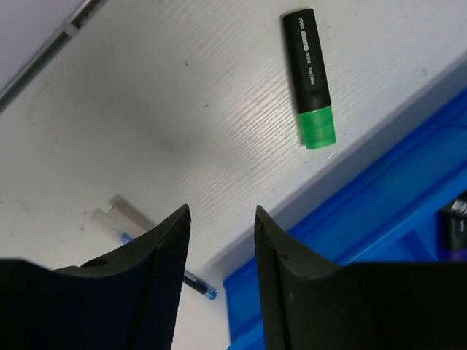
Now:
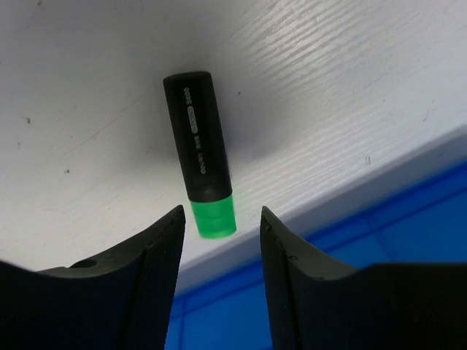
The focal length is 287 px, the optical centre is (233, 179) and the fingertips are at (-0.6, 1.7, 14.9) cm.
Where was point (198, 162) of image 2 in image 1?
[309, 74]
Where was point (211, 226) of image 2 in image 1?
[316, 135]
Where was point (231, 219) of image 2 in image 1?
[332, 129]
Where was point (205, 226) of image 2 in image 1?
[310, 135]
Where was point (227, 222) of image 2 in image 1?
[328, 131]
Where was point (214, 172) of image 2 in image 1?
[319, 82]
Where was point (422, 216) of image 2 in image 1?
out of view
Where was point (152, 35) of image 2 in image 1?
out of view
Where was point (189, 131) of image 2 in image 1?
[302, 49]
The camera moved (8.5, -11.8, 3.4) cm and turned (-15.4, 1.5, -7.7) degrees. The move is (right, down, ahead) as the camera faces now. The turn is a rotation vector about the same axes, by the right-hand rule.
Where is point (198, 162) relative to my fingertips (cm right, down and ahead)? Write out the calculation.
In image 1: (309, 74)
Lens distortion: small
Corrected for the turn = (309, 74) rotated by (15.4, -1.5, 7.7) degrees = (332, -11)
Parallax in y = -11 - 162 = -173 px
Pixels from centre = -11 - 179 = -190 px
Depth = (focal length * move down - pixels from centre * move ahead) / parallax = (287 * (-11.8) - (-190) * 3.4) / (-173) = (-3386.6 - (-646)) / (-173) = -2740.6 / (-173) = 15.8 cm
Right of the camera = (x - centre x) * depth / focal length = (198 - 233) * 15.8 / 287 = -1.9 cm
Down from the camera = (y - centre y) * depth / focal length = (162 - 179) * 15.8 / 287 = -0.9 cm
Offset = (right, down, depth) - fingertips = (-1.9, -0.9, 15.8) - (-0.6, 1.7, 14.9) = (-1.3, -2.6, 0.9) cm
Between the fingers? no
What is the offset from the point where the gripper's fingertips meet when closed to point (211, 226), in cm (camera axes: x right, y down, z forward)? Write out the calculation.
In image 1: (316, 135)
Lens distortion: small
Corrected for the turn = (316, 135) rotated by (15.4, -1.5, 7.7) degrees = (325, 64)
Parallax in y = 64 - 226 = -162 px
Pixels from centre = 64 - 179 = -115 px
Depth = (focal length * move down - pixels from centre * move ahead) / parallax = (287 * (-11.8) - (-115) * 3.4) / (-162) = (-3386.6 - (-391)) / (-162) = -2995.6 / (-162) = 18.5 cm
Right of the camera = (x - centre x) * depth / focal length = (211 - 233) * 18.5 / 287 = -1.4 cm
Down from the camera = (y - centre y) * depth / focal length = (226 - 179) * 18.5 / 287 = 3.0 cm
Offset = (right, down, depth) - fingertips = (-1.4, 3.0, 18.5) - (-0.6, 1.7, 14.9) = (-0.8, 1.3, 3.6) cm
Between the fingers? no
